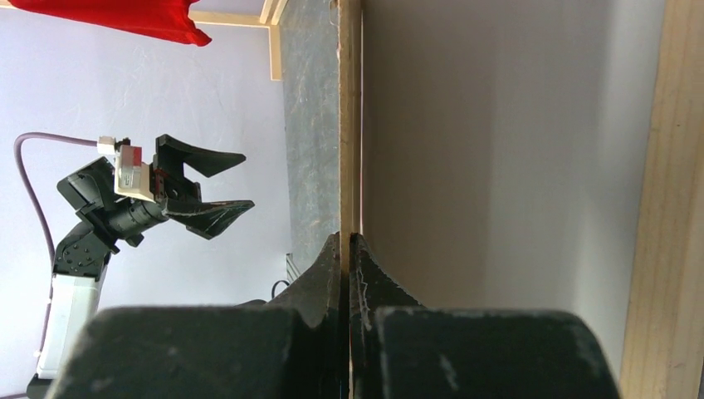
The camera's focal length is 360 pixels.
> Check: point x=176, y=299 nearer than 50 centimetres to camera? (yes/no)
no
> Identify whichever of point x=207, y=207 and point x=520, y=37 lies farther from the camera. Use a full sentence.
Depth comparison of point x=207, y=207 and point x=520, y=37: the farther is point x=207, y=207.
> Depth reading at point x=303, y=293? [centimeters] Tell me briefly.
The picture puts point x=303, y=293 at a depth of 8.5 centimetres.
